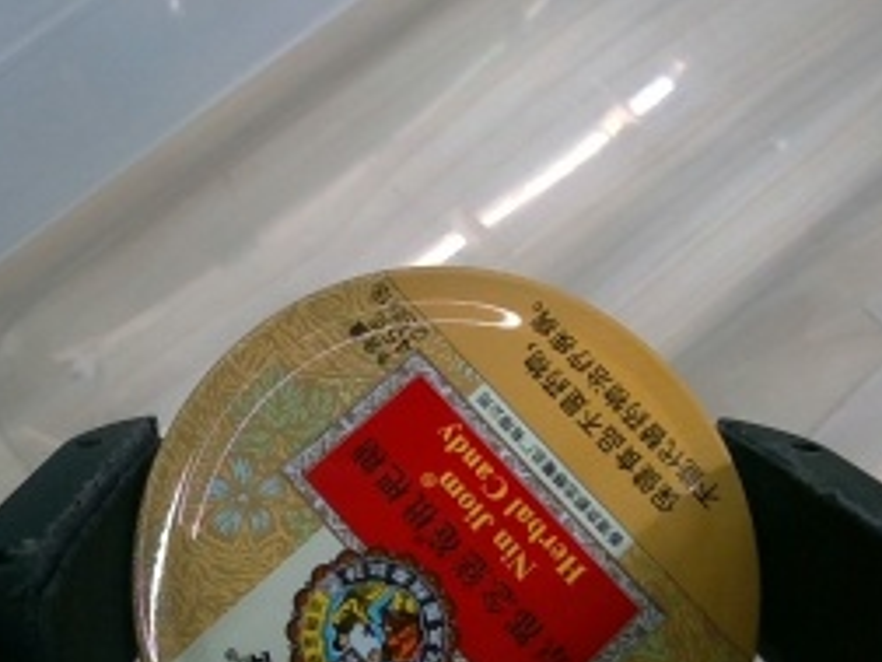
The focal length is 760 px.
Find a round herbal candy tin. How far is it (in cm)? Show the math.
Pixel: (446, 572)
Edges: (138, 551), (754, 551)
Size in the image = 754 - 138 = 616 px
Physical size ≈ 6.6 cm
Distance = focal length · physical size / size in the image = 760 · 6.6 / 616 = 8.1 cm
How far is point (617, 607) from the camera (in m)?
0.079
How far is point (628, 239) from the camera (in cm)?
22.6
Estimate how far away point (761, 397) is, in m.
0.215
